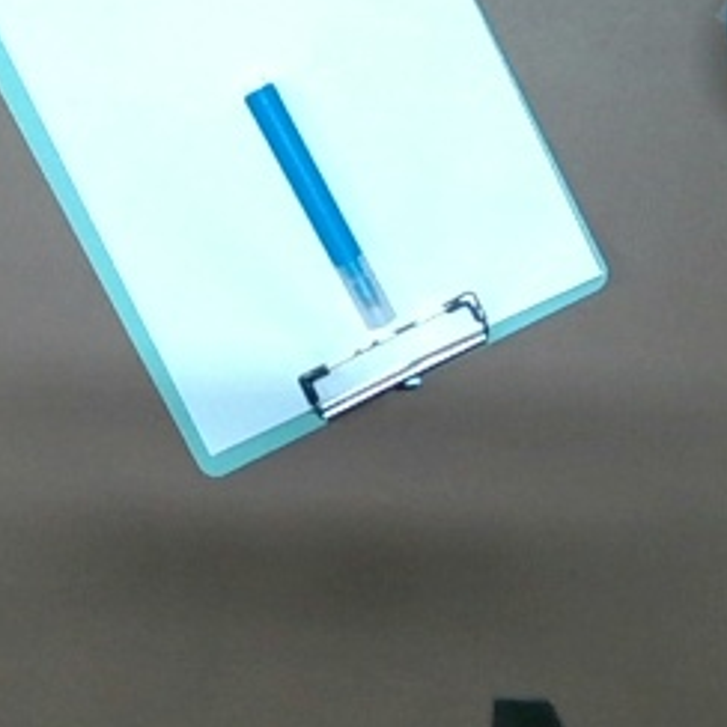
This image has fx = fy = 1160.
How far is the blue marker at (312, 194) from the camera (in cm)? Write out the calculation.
Physical span ≈ 12.8 cm
Edges: (257, 89), (383, 326)
Span in the image = √((383 - 257)² + (326 - 89)²) = 268 px
Distance from the camera = focal length · physical span / span in the image = 1160 · 12.8 / 268 = 55.4 cm
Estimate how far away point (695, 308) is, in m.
0.55
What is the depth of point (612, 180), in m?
0.55
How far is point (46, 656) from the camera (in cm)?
59.4
